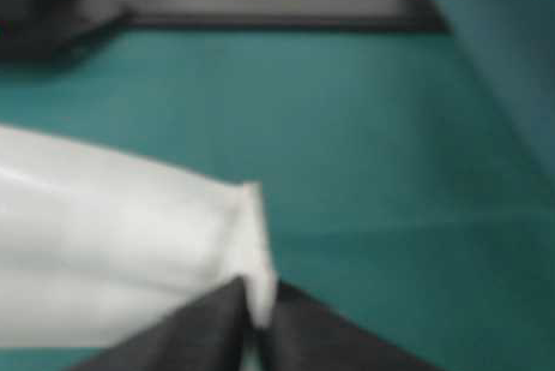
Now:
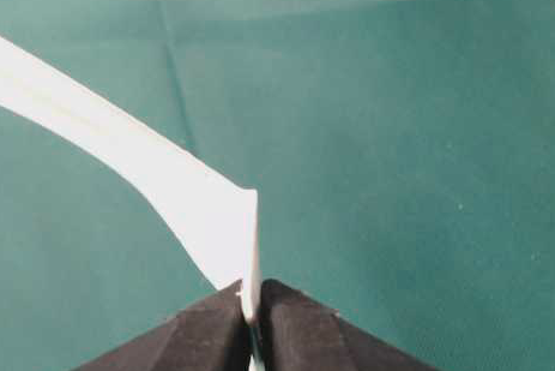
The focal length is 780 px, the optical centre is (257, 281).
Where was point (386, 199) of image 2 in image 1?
hidden
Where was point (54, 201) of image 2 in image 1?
hidden
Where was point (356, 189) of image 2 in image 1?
hidden
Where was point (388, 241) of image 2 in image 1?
out of view
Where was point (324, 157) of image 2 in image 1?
hidden
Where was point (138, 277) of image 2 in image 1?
out of view
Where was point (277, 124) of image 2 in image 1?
hidden
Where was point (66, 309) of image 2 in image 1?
out of view
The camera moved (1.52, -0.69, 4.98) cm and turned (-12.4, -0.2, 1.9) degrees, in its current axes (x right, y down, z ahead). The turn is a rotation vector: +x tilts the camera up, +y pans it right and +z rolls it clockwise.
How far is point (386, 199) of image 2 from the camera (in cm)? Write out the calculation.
Same point in image 1: hidden, so can't triangulate
Estimated depth ≈ 32.7 cm
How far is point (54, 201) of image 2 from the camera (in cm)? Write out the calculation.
Same point in image 1: hidden, so can't triangulate
Estimated depth ≈ 31.7 cm
